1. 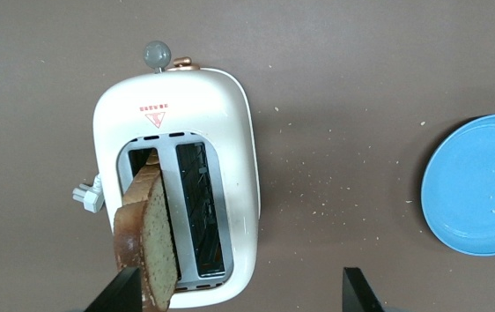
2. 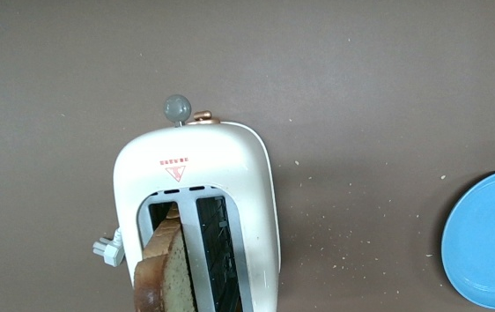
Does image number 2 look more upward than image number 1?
Yes
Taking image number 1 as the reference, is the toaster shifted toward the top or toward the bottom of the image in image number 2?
Toward the bottom
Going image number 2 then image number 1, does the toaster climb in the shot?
Yes
